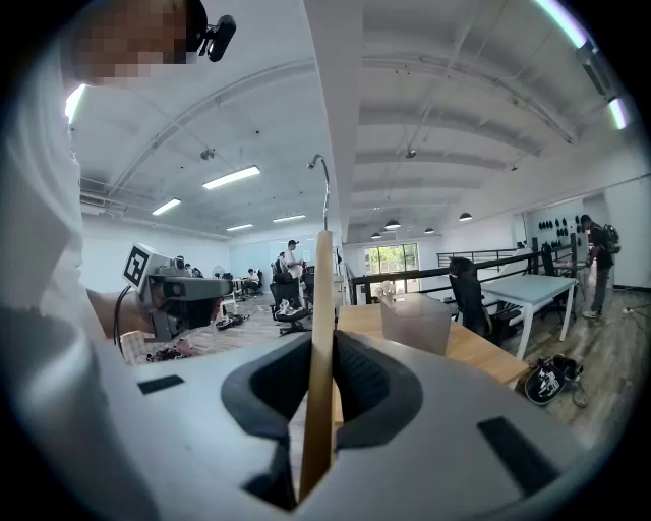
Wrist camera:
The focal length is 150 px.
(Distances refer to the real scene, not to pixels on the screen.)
- how far is it the spot at 434,223 to the spot at 350,141
- 7.10 m
- What's the camera depth reading for the spot at 291,154?
- 3.00 m
- Order the spot at 278,289 and the spot at 385,330 by distance to the camera: which is closest?
- the spot at 385,330
- Looking at this photo, is the spot at 434,223 farther from the camera than the spot at 350,141?
- yes
